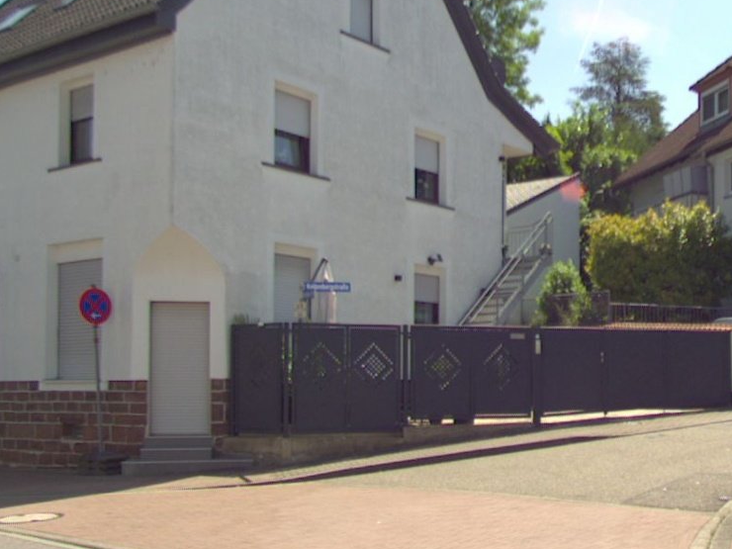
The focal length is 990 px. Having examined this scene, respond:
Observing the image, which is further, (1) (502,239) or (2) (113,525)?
(1) (502,239)

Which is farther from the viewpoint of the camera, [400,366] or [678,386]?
[400,366]

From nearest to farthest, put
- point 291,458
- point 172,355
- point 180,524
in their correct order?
point 180,524
point 291,458
point 172,355

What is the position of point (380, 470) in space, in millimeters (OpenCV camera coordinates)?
(242, 2784, 14439)

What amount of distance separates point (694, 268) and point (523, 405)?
11040 mm

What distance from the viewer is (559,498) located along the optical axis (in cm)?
1090

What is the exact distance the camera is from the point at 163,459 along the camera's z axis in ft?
53.1

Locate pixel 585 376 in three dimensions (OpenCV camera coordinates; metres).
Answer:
(3.84, 1.71, 16.81)

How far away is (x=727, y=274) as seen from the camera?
25.9 meters

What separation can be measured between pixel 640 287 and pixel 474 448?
1159cm

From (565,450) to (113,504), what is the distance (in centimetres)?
658

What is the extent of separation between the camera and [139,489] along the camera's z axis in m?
14.9

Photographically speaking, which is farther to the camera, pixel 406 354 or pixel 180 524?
pixel 406 354

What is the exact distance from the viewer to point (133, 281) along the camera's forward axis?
1678 cm

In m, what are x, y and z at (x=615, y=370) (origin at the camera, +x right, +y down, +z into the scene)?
(4.42, 1.63, 16.99)

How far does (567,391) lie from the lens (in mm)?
16619

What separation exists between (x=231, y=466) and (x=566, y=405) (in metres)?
5.64

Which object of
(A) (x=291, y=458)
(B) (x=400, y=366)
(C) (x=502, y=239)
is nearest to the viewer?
(A) (x=291, y=458)

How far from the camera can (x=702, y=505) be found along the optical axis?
9.60 metres

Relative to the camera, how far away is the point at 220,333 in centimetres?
1672

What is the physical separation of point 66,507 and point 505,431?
22.6 feet

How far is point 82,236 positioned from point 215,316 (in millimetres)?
2871

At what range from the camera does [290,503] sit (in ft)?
40.5
